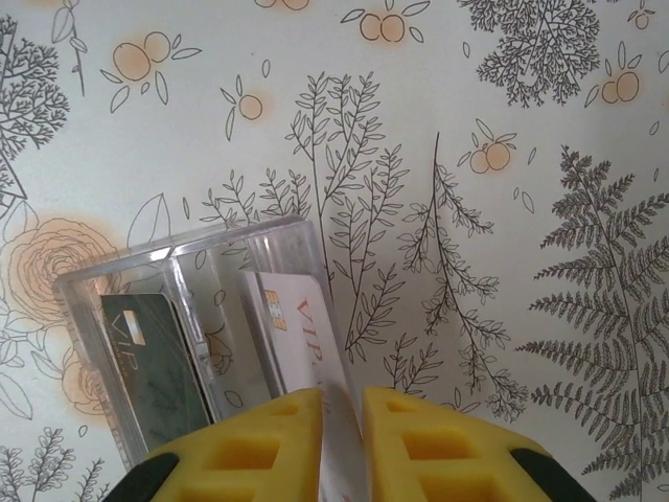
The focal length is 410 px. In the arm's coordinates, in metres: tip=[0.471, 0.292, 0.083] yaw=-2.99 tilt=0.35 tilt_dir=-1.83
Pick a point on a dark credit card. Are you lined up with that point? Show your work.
Dark credit card: pixel (152, 366)
Going straight down, the gripper lands at: (315, 325)
Error right in the picture ≈ -0.057 m
Error up in the picture ≈ -0.008 m
Picture right, in the arm's axes = (cos(yaw), sin(yaw)) = (cos(-2.99), sin(-2.99)) = (-0.989, -0.151)
Picture up, in the arm's axes = (-sin(yaw), cos(yaw)) = (0.151, -0.989)
Move = error right × picture right + error up × picture up = -0.057 × (-0.989, -0.151) + (-0.008) × (0.151, -0.989) = (0.055, 0.017) m
Goal = tip + move = (0.471, 0.292) + (0.055, 0.017) = (0.526, 0.309) m
Length of the move = √(0.055² + 0.017²) = 0.058 m
Lined up (within 0.02 m)? 0.058 ≥ 0.02, so no
